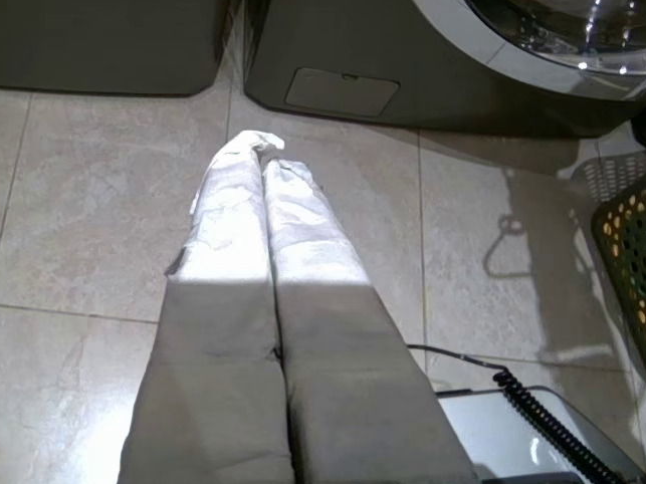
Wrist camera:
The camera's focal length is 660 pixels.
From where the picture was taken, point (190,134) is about 110.8 centimeters away.
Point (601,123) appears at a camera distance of 122.6 centimeters.
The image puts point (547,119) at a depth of 119.5 centimeters.
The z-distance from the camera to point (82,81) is 103.6 centimeters.
